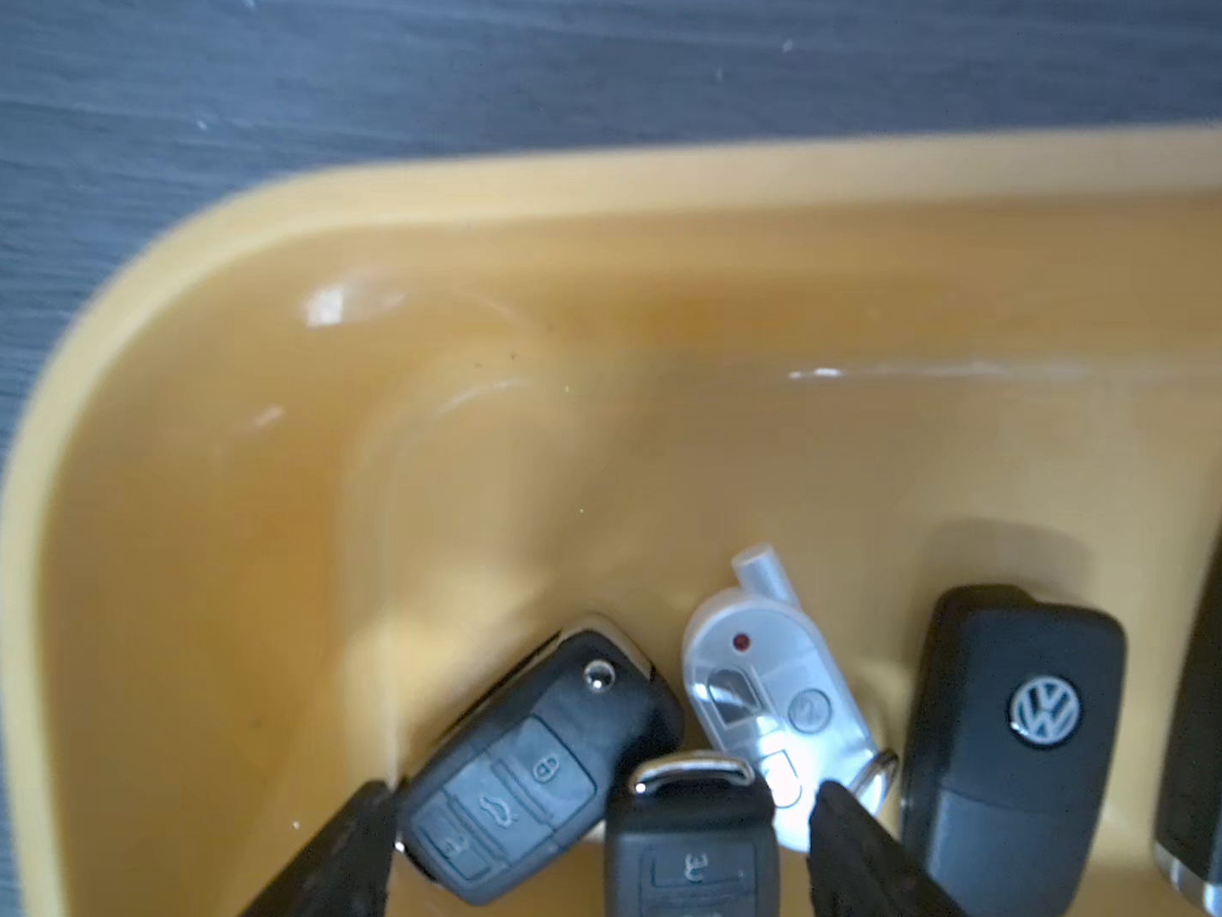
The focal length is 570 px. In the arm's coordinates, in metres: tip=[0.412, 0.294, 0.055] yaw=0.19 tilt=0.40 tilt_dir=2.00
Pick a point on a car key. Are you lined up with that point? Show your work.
Car key: pixel (692, 877)
Where the gripper would land: (627, 771)
Gap right in the picture ≈ 0.011 m
Gap up in the picture ≈ -0.014 m
Picture right, in the arm's axes = (cos(yaw), sin(yaw)) = (cos(0.19), sin(0.19)) = (0.982, 0.189)
Picture up, in the arm's axes = (-sin(yaw), cos(yaw)) = (-0.189, 0.982)
Move = gap right × picture right + gap up × picture up = 0.011 × (0.982, 0.189) + (-0.014) × (-0.189, 0.982) = (0.013, -0.012) m
New position = tip + move = (0.412, 0.294) + (0.013, -0.012) = (0.425, 0.282) m
Length of the move = √(0.013² + (-0.012)²) = 0.018 m
Lined up (within 0.02 m)? 0.018 < 0.02, so yes
